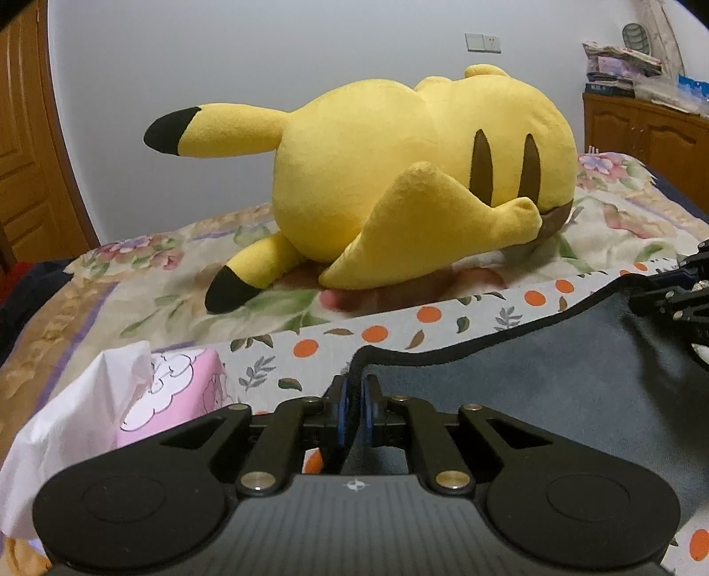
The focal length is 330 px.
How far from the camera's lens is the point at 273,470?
0.062 m

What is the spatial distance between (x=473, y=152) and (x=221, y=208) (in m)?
1.265

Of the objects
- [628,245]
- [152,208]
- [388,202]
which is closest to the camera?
[388,202]

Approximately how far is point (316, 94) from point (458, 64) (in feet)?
2.027

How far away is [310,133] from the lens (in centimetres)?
28.5

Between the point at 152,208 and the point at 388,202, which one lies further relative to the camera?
the point at 152,208

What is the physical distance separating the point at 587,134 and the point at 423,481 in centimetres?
189.4

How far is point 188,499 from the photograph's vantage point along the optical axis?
0.049 metres

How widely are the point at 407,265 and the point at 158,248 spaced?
1.634 feet

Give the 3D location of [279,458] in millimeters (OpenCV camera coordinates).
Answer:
(-18, 34, 67)

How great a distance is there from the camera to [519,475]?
0.057 m

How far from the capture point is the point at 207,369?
17.3 cm

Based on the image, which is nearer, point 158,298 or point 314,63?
point 158,298

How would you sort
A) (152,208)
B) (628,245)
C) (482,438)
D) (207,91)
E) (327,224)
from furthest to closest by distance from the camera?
(152,208)
(207,91)
(628,245)
(327,224)
(482,438)

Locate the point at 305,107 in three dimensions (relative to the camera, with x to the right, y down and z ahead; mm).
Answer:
(-55, -212, 303)

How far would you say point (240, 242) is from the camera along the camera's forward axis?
0.513m

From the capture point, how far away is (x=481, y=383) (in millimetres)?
186

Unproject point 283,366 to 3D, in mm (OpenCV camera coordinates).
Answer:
(-56, 45, 244)

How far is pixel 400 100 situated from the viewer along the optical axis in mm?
297

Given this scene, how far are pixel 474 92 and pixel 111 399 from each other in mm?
427

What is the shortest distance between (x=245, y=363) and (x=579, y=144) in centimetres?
184.1

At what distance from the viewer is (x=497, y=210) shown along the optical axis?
0.275 meters

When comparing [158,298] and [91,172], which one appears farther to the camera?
[91,172]
